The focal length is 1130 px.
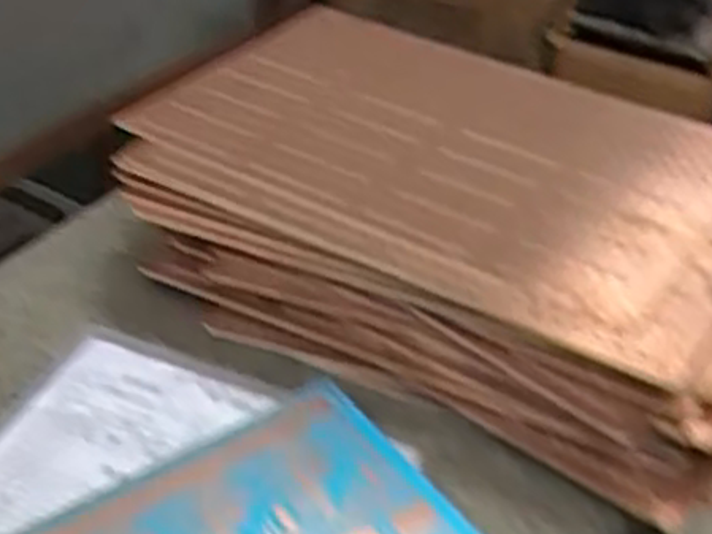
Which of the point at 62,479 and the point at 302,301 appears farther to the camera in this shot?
the point at 302,301

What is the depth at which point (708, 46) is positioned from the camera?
1.97 meters

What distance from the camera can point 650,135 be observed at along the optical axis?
2.542 ft

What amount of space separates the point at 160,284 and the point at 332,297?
12.6 centimetres

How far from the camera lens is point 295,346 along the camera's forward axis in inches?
26.69

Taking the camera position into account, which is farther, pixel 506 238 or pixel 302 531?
pixel 506 238

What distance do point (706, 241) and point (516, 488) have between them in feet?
0.57

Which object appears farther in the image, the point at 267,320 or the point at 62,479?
the point at 267,320

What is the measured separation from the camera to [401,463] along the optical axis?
1.929 ft

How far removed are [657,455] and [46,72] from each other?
0.52 meters

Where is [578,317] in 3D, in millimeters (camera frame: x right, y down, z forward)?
(107, 25, 566)

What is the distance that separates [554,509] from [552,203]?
17.5cm

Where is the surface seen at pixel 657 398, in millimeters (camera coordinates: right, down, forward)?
(148, 66, 578)

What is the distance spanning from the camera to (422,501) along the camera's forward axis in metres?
0.57

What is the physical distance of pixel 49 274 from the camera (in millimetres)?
722

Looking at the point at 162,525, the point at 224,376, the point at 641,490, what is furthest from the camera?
the point at 224,376

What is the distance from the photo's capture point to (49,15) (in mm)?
763

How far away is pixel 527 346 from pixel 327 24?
1.123 ft

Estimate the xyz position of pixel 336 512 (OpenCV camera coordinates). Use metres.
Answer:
(-0.010, 0.122, 0.560)

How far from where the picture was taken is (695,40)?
1.98 meters

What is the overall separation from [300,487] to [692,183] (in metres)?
0.30

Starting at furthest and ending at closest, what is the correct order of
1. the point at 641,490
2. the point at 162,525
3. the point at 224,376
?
the point at 224,376 > the point at 641,490 > the point at 162,525

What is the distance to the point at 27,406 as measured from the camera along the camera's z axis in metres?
0.62
